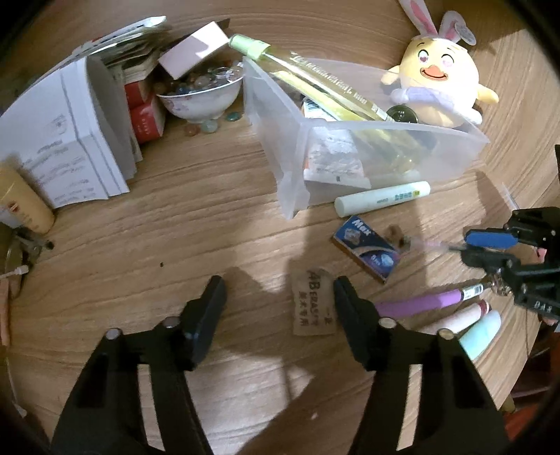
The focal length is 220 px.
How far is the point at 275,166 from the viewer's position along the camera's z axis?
0.16 m

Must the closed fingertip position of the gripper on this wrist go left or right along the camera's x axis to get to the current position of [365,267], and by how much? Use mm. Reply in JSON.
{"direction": "right", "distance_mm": 57}

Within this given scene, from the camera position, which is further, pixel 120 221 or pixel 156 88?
pixel 156 88

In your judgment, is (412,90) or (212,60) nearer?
(212,60)

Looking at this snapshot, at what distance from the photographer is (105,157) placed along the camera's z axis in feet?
0.40

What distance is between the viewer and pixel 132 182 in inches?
6.64

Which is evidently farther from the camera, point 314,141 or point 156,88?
point 156,88

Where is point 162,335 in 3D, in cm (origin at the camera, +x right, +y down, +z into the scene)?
(-4.4, 4.1, 6.4)

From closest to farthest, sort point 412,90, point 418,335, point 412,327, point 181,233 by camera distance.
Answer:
point 418,335, point 412,327, point 181,233, point 412,90

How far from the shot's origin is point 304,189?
0.14m

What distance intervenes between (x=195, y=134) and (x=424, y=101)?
320mm

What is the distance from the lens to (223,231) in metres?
0.15

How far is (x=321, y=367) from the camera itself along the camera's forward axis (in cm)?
10.1

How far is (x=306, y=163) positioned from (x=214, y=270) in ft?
0.28

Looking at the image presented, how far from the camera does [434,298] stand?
11.9 centimetres

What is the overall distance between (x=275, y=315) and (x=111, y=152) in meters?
0.17

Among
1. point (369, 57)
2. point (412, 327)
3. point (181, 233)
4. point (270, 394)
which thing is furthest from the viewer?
point (369, 57)

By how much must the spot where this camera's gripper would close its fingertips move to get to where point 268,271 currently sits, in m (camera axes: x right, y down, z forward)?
(-0.007, -0.007, 0.002)

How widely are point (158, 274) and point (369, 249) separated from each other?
0.470ft

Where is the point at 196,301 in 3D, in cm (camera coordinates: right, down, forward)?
(-3.8, 3.4, 8.9)

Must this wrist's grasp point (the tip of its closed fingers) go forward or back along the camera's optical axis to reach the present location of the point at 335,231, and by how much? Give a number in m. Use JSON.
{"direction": "forward", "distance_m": 0.021}

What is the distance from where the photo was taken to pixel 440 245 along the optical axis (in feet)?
0.49

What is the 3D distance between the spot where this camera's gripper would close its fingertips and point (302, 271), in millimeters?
16

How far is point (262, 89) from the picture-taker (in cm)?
13.5

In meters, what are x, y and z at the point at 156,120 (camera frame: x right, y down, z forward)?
(-0.127, -0.110, 0.177)
